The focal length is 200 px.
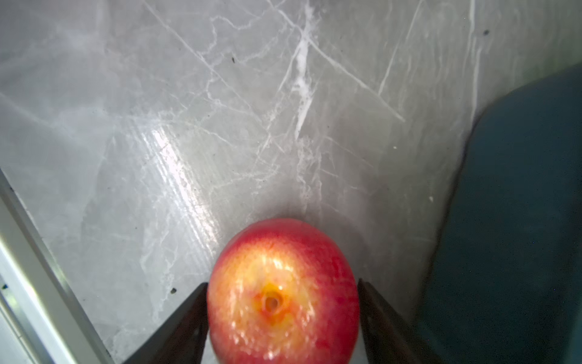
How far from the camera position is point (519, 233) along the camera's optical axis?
7.8 cm

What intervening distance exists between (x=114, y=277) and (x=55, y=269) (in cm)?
3.2

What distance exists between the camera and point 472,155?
0.378ft

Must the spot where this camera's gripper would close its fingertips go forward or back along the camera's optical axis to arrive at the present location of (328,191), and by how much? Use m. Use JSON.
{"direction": "forward", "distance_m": 0.024}

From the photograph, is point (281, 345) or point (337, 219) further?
point (337, 219)

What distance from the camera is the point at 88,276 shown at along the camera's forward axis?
11.3cm

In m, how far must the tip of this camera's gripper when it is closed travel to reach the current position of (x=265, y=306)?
0.027

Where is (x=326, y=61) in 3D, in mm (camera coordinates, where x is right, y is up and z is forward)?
(24, 62, 117)

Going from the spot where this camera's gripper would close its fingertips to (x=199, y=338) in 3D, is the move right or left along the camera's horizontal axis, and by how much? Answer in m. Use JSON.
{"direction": "left", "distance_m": 0.032}

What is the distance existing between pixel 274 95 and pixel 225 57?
0.034m

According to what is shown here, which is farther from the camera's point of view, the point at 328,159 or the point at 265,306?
the point at 328,159

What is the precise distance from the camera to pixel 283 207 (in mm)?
118

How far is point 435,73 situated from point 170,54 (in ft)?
0.499

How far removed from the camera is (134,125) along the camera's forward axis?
0.111 meters

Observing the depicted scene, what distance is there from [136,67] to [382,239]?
16.6 cm

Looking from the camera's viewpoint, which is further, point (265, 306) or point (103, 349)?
point (103, 349)

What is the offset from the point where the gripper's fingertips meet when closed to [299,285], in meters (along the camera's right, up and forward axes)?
(0.004, 0.016, -0.024)

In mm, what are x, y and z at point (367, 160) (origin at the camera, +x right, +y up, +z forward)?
(48, 10, 120)

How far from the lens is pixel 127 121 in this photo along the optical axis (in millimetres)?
111

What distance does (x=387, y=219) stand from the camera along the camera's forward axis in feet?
0.400

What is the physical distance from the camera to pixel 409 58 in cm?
12.0

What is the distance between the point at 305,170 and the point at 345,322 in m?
0.070

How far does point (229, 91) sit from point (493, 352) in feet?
0.511

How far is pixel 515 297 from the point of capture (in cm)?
7.4

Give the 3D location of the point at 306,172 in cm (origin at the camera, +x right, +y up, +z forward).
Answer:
(1.2, 0.3, 11.8)
